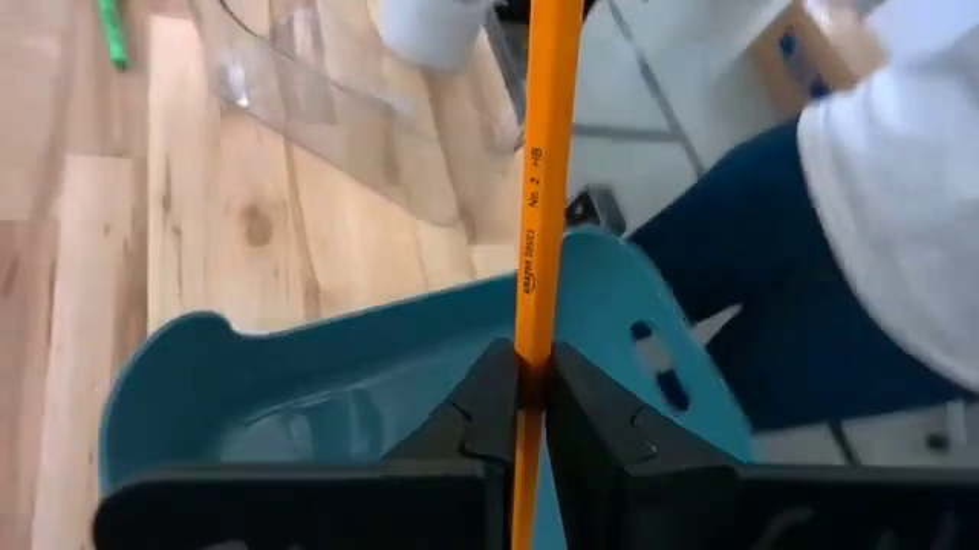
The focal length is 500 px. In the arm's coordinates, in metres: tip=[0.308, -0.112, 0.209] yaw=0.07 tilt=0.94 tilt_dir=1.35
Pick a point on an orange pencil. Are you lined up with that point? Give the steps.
Orange pencil: at (539, 182)
Where the gripper would land if lowered vertically: (369, 497)
Offset right in the image ~ -0.018 m (measured in the arm's xy plane; from this camera angle, the point appears right of the landing spot)
Offset up in the image ~ 0.016 m
Image right, in the arm's axes = (cos(yaw), sin(yaw)) = (cos(0.07), sin(0.07)) = (0.998, 0.070)
Image up, in the arm's axes = (-sin(yaw), cos(yaw)) = (-0.070, 0.998)
Move = offset right * image right + offset up * image up = -0.018 * (0.998, 0.070) + 0.016 * (-0.070, 0.998) = (-0.019, 0.015) m
New position = tip + move = (0.308, -0.112) + (-0.019, 0.015) = (0.289, -0.097) m
Distance to move = sqrt((-0.019)**2 + 0.015**2) = 0.024 m
Lined up (within 0.02 m)? 0.024 >= 0.02, so no
